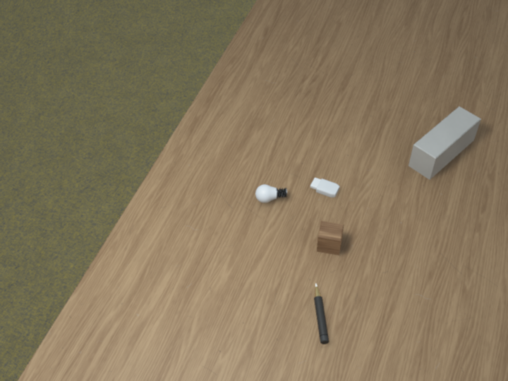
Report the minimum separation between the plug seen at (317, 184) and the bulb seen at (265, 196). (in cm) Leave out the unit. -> 4
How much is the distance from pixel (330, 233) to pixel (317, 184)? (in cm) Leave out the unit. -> 12
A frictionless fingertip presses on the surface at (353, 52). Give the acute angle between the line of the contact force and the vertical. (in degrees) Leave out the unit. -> 0
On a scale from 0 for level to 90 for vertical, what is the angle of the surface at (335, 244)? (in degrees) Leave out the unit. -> 90
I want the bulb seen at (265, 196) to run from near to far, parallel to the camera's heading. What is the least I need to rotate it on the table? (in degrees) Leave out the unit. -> 89
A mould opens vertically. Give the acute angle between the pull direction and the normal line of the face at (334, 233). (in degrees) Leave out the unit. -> 0
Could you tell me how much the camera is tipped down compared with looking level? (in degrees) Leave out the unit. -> 51
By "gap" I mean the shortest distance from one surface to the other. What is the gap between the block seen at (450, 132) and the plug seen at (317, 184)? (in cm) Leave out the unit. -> 13
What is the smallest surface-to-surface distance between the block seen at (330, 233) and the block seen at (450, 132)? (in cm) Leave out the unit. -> 19
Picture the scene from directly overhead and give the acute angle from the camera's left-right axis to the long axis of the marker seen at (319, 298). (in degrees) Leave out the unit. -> 86
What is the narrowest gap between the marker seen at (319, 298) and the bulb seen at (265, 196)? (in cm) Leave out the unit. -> 16
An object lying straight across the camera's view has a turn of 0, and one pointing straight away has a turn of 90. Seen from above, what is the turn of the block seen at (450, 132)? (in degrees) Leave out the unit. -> 44
